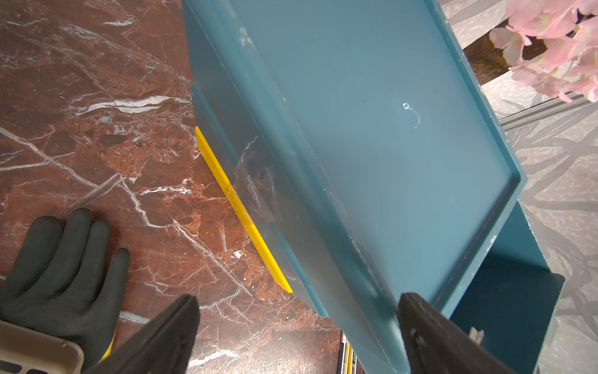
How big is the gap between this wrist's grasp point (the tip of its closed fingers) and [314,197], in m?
0.046

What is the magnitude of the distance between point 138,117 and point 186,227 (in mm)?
148

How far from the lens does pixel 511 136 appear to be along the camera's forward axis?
2.174 ft

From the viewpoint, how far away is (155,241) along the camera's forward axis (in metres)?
0.256

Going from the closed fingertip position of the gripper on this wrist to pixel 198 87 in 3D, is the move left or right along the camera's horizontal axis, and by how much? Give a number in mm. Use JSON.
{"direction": "left", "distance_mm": 71}

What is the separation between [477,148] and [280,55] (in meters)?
0.164

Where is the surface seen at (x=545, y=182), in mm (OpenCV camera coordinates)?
(699, -10, 587)

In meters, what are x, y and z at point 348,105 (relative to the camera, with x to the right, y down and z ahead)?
(0.028, -0.042, 0.117)

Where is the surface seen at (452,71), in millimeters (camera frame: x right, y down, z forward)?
(124, -86, 167)

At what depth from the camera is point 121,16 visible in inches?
11.25

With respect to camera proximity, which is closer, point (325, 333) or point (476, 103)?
point (476, 103)

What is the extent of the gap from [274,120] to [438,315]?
96 mm

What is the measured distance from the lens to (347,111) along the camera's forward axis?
0.117 metres

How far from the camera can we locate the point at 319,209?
0.096m

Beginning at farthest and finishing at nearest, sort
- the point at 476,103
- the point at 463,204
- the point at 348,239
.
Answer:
the point at 476,103 → the point at 463,204 → the point at 348,239

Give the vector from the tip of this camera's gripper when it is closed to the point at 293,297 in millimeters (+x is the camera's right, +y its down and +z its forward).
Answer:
(-6, 103, 213)

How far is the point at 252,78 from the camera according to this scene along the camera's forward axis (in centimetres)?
9.4

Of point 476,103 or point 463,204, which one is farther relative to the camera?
point 476,103

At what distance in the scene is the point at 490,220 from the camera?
0.493 feet

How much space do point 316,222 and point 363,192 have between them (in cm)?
3.2

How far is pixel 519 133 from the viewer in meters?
0.646

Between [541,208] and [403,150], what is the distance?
779 millimetres

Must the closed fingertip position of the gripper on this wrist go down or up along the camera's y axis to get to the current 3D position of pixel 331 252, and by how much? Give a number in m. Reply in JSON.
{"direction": "up", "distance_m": 0.021}

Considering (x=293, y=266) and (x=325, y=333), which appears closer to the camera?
(x=293, y=266)

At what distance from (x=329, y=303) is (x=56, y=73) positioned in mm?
381

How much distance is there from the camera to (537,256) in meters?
0.197

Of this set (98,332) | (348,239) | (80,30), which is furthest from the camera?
(80,30)
